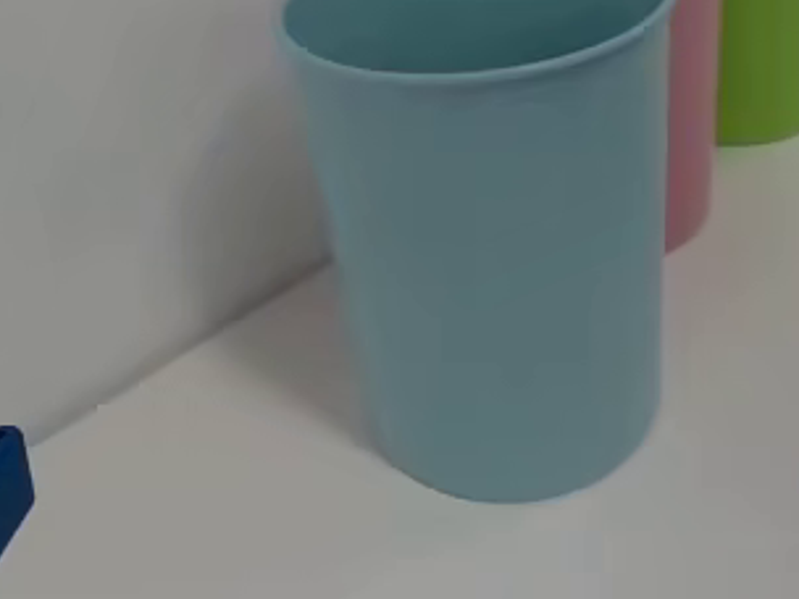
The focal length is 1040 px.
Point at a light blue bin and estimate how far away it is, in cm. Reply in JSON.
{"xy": [492, 232], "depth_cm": 39.5}
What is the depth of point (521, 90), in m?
0.362
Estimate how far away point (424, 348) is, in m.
0.435
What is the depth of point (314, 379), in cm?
56.7
